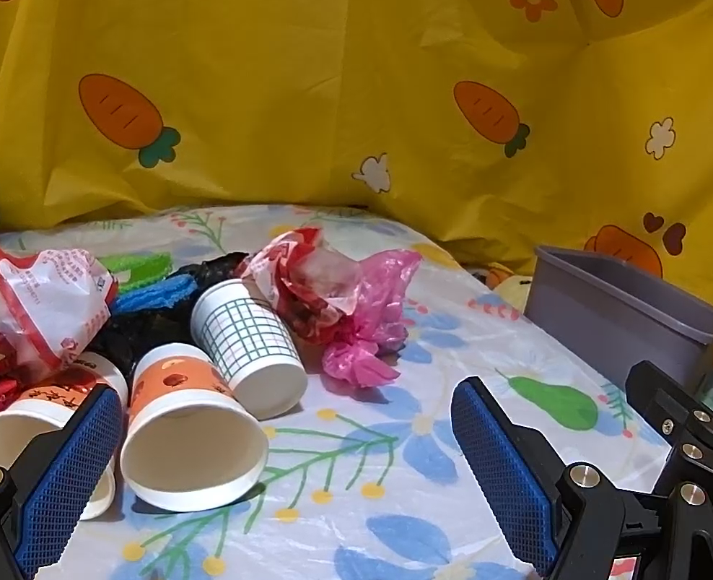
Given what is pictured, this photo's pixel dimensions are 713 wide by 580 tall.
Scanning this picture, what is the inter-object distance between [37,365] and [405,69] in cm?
59.3

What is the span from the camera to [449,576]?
0.185 m

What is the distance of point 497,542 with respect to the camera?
0.671 feet

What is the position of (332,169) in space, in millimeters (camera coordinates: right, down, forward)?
(-29, -156, 556)

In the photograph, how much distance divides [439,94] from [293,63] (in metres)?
0.262

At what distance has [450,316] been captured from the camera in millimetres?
427

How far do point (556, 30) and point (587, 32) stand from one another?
0.245 ft

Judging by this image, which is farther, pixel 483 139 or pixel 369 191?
pixel 483 139

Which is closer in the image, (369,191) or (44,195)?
(44,195)

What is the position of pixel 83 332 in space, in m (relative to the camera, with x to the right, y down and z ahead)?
(-0.128, 0.022, 0.179)

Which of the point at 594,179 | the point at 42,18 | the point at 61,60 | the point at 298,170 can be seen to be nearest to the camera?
the point at 42,18

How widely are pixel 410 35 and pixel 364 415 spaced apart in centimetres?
54.6

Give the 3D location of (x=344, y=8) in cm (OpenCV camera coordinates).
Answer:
(-0.2, -32.0, 43.0)

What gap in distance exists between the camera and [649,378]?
13.5 centimetres

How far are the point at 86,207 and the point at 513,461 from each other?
1.802ft

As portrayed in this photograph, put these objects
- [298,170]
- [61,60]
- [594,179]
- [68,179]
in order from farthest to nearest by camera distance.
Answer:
[594,179]
[298,170]
[68,179]
[61,60]

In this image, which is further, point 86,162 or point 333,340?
point 86,162

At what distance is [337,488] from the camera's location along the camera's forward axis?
0.750ft

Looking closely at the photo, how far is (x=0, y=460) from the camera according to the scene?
0.150 meters

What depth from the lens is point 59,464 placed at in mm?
70

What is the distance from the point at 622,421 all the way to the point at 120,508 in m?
0.364

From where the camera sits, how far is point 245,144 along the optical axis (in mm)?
530

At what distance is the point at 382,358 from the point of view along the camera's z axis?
351mm
